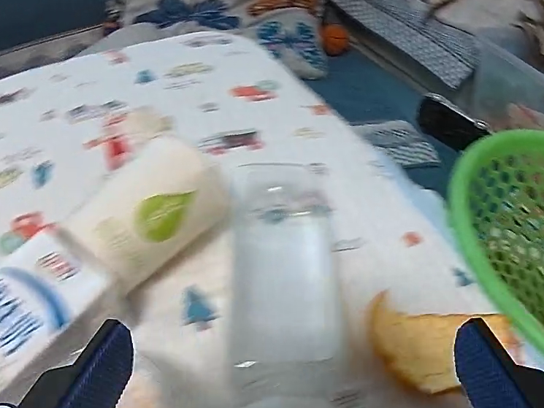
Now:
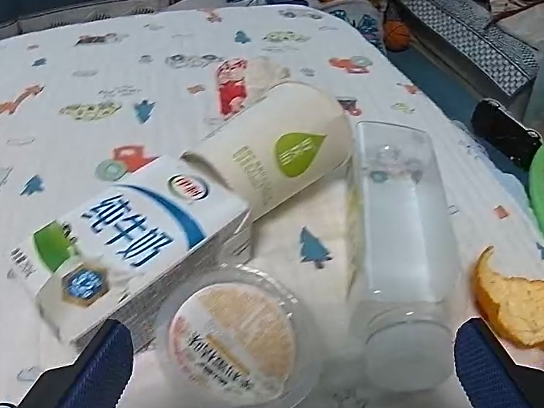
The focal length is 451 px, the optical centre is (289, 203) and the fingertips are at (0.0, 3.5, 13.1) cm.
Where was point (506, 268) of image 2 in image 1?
[414, 305]
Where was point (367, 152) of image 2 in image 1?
[253, 195]
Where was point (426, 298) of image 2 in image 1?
[307, 357]
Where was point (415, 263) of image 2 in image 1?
[295, 320]
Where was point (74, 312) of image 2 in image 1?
out of view
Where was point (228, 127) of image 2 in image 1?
[96, 196]
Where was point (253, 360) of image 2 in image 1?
out of view
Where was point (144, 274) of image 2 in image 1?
[17, 361]
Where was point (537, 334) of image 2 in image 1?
[445, 378]
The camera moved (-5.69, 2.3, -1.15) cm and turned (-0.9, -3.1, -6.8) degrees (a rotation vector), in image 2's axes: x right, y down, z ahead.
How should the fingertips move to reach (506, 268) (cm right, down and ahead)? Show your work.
Same point in image 1: (414, 305)
Lens distortion: too large to triangulate
Estimated depth ≈ 26.3 cm
Right of the camera ≈ 13.9 cm
Down from the camera ≈ 4.2 cm
From the fingertips = (right, down, depth) - fingertips = (13.9, 4.2, 26.3) - (0.0, 3.5, 13.1) = (13.9, 0.7, 13.2) cm
Between the fingers? no
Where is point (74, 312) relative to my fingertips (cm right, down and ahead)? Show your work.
Same point in image 1: out of view, so can't triangulate
Estimated depth ≈ 16.1 cm
Right of the camera ≈ -8.6 cm
Down from the camera ≈ 4.4 cm
From the fingertips = (right, down, depth) - fingertips = (-8.6, 4.4, 16.1) - (0.0, 3.5, 13.1) = (-8.6, 0.9, 3.0) cm
Between the fingers? no
